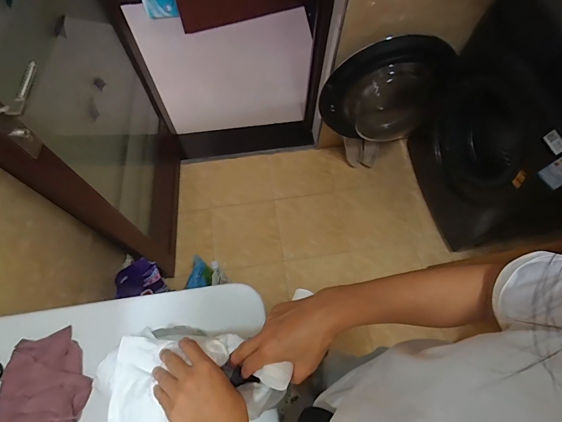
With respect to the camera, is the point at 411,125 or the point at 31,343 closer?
the point at 31,343

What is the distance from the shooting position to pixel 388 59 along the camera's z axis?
105.3 centimetres

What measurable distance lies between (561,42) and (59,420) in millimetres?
1256

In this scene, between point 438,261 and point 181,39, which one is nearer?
point 438,261

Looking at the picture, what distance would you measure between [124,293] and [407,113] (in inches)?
47.68

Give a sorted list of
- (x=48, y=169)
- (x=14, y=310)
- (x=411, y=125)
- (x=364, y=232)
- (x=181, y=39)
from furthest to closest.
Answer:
(x=181, y=39), (x=364, y=232), (x=411, y=125), (x=14, y=310), (x=48, y=169)

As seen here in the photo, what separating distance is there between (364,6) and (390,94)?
11.76 inches

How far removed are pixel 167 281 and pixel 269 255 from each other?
1.468ft

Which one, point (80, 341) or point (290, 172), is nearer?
point (80, 341)

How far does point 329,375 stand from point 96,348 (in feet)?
1.609

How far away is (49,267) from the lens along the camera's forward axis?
811 millimetres

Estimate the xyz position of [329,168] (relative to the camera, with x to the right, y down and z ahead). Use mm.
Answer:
(252, -220, 1678)

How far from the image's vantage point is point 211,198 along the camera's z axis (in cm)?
156.9

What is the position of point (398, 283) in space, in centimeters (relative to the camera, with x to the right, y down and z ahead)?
(14.0, 8.5, 38.6)

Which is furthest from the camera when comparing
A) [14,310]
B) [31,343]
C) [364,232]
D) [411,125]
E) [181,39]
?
[181,39]

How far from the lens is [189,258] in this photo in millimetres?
1433

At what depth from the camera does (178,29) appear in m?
1.952

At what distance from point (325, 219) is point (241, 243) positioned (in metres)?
0.410

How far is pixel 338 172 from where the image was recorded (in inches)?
65.96

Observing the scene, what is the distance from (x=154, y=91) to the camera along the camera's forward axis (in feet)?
4.197

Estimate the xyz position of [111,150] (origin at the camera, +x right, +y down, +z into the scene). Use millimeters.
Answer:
(-741, -265, 1419)

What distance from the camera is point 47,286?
0.790 m

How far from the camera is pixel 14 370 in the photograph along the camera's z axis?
512 mm
